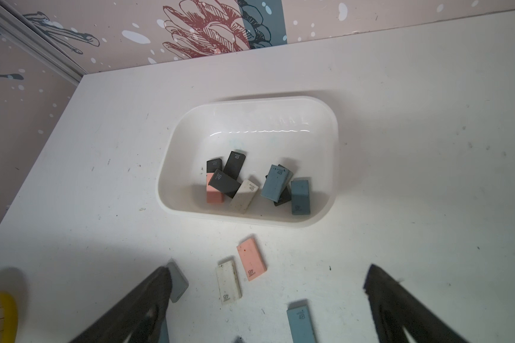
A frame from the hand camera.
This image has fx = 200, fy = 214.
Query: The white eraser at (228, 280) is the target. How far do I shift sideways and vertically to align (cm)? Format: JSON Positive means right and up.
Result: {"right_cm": -5.2, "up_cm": -15.9}
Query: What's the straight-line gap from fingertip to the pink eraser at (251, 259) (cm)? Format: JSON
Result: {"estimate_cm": 18.6}
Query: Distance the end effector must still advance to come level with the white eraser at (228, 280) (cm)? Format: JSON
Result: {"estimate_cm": 10.8}
